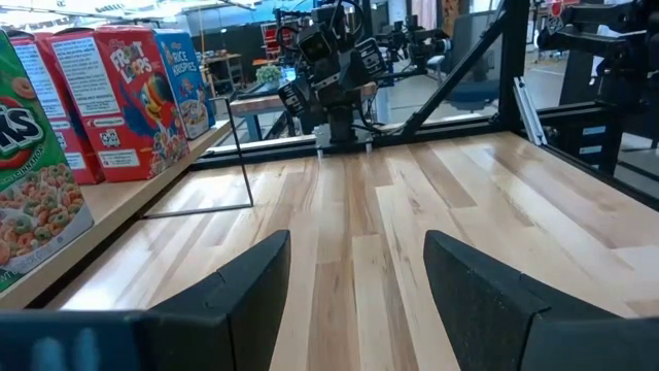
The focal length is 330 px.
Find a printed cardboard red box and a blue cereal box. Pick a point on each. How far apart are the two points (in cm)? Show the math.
Printed cardboard red box: at (108, 56), depth ≈ 25.1 cm
Blue cereal box: at (172, 39), depth ≈ 38.4 cm
Offset in the image plane ≈ 7.3 cm
Depth offset = 38.4 - 25.1 = 13.3 cm
Total distance = √(offset in the image plane² + depth offset²) = √(7.3² + 13.3²) = 15.2 cm
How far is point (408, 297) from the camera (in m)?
0.322
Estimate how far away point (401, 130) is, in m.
0.740
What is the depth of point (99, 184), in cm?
29.2
